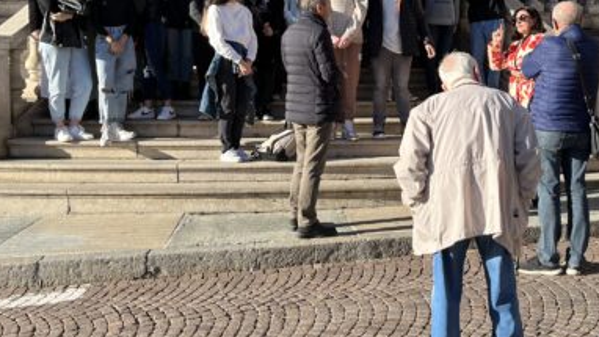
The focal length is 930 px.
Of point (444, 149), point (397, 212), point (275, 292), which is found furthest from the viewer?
point (397, 212)

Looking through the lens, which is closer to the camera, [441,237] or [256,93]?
[441,237]

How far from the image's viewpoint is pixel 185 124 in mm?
9652

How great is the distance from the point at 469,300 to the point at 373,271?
1110 mm

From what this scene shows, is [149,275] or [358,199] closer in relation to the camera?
[149,275]

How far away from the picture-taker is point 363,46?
9.36 meters

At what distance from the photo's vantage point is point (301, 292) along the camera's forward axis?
632 cm

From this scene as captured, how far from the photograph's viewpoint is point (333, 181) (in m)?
8.82

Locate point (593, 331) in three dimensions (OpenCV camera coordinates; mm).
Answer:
(1639, 913, 5130)

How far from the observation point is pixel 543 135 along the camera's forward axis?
6276 millimetres

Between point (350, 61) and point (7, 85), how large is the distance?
3.45 meters

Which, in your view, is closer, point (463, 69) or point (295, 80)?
point (463, 69)

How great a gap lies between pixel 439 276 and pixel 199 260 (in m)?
2.88

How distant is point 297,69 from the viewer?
700 cm

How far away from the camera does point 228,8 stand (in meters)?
8.37

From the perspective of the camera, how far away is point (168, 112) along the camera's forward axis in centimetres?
973

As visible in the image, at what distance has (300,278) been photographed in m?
6.72

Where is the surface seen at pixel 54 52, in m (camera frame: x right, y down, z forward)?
(-2.31, -1.10, 9.05)

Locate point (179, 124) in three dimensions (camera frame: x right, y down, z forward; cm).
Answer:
(-121, -45, 964)

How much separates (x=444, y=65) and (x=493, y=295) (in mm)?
1142

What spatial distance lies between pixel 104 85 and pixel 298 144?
2.63 metres

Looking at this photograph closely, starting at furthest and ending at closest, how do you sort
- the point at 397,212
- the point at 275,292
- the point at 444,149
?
the point at 397,212 → the point at 275,292 → the point at 444,149

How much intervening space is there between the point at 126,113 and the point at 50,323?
417 centimetres
